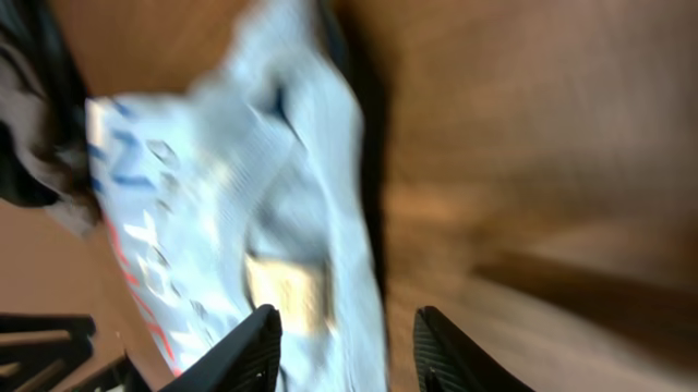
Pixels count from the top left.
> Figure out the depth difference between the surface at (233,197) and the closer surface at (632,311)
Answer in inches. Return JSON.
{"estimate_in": 2.7}
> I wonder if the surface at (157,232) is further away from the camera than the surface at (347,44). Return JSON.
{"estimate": true}
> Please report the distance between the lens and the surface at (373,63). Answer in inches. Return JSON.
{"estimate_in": 4.3}
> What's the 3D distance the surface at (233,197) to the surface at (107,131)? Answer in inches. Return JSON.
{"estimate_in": 4.8}
